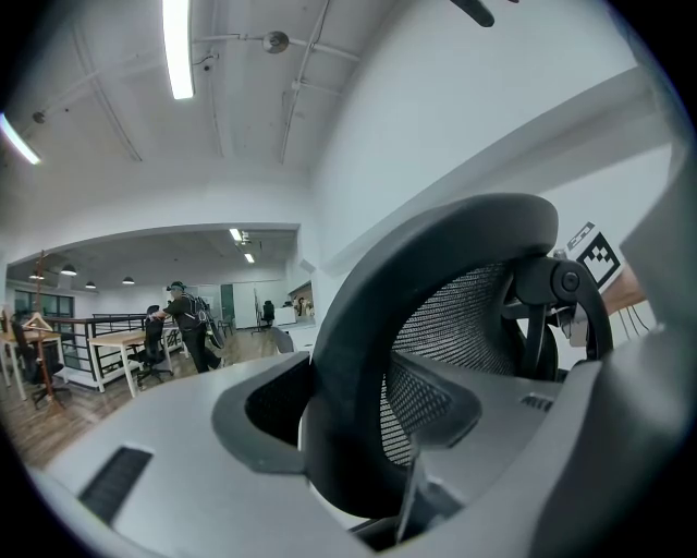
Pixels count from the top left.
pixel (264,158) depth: 196 centimeters
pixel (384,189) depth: 80 centimeters
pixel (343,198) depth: 125 centimeters
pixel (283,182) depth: 204 centimeters
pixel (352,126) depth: 103 centimeters
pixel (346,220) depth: 122 centimeters
